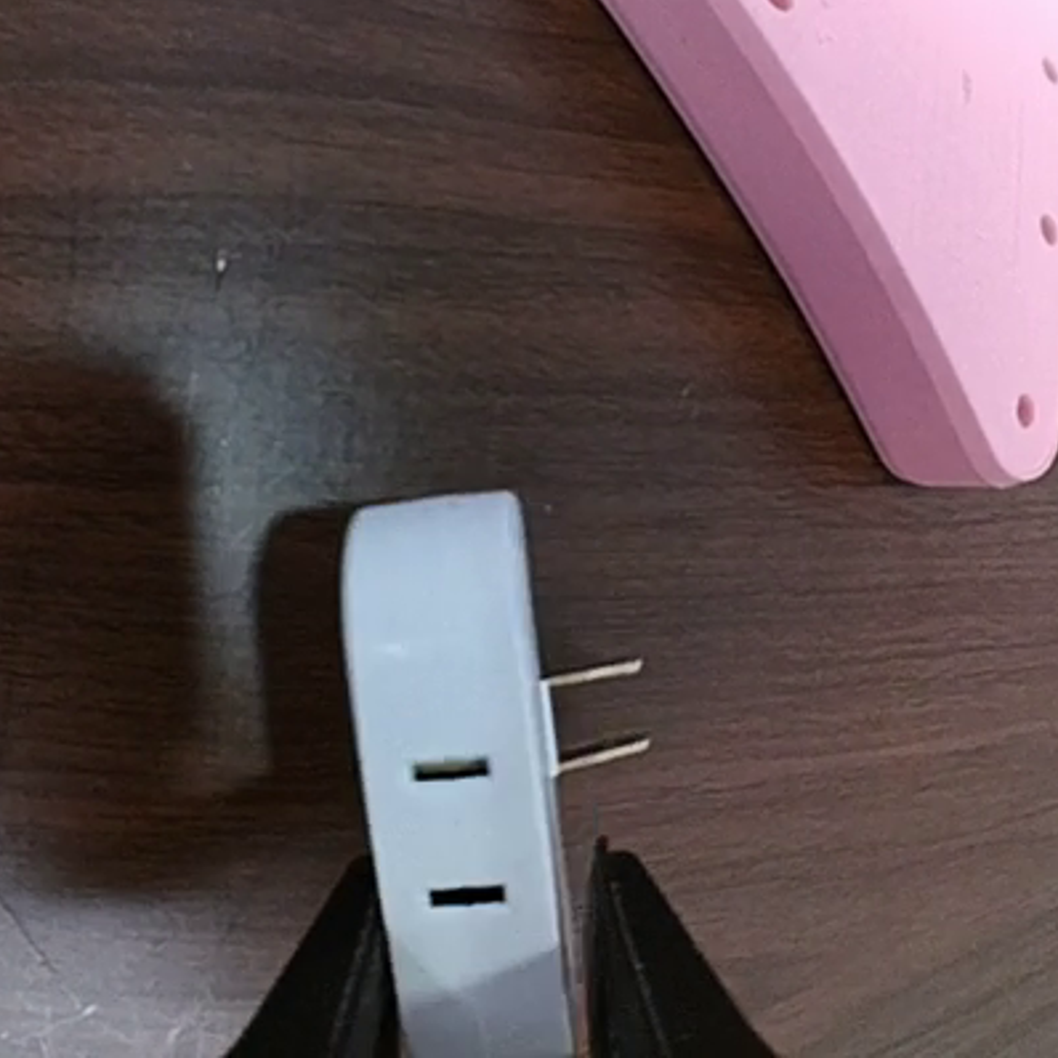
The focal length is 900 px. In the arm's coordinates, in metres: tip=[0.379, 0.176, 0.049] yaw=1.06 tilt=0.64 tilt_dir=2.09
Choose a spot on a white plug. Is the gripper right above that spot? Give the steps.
White plug: at (445, 740)
Spot straight below the gripper: (492, 897)
Error right in the picture ≈ -0.010 m
Error up in the picture ≈ 0.024 m
Picture right, in the arm's axes = (cos(yaw), sin(yaw)) = (cos(1.06), sin(1.06)) = (0.489, 0.872)
Picture up, in the arm's axes = (-sin(yaw), cos(yaw)) = (-0.872, 0.489)
Move = error right × picture right + error up × picture up = -0.010 × (0.489, 0.872) + 0.024 × (-0.872, 0.489) = (-0.026, 0.003) m
Goal = tip + move = (0.379, 0.176) + (-0.026, 0.003) = (0.353, 0.179) m
Length of the move = √((-0.026)² + 0.003²) = 0.026 m
Lined up (within 0.02 m)? 0.026 ≥ 0.02, so no
